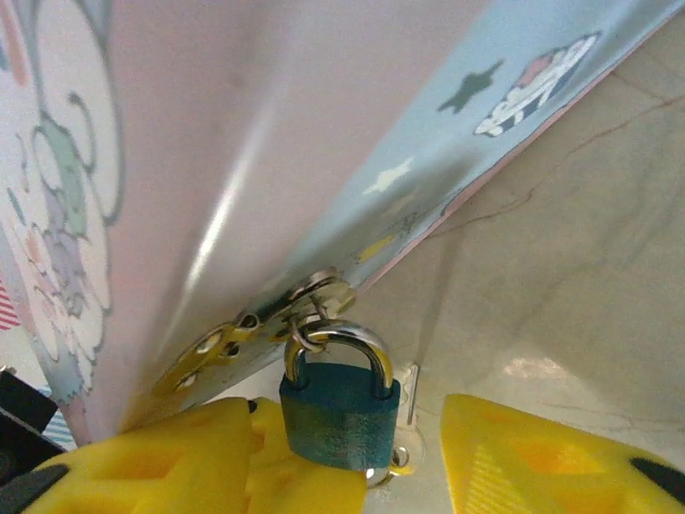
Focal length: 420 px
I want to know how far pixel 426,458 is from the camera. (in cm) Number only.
13.9
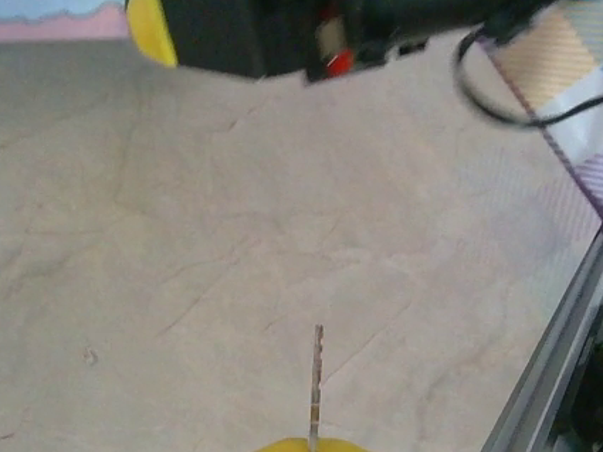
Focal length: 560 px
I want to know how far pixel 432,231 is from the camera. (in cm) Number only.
39.8
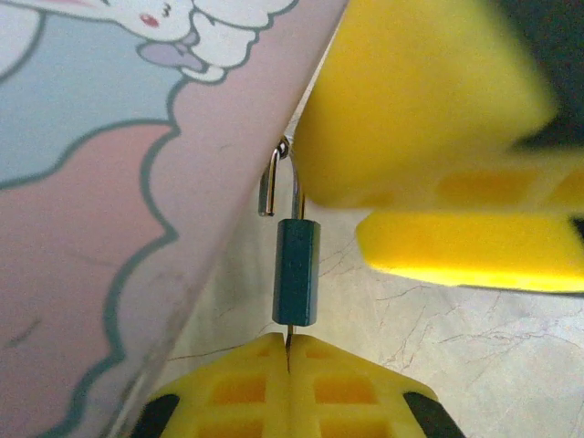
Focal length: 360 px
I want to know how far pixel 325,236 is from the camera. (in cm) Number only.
14.4
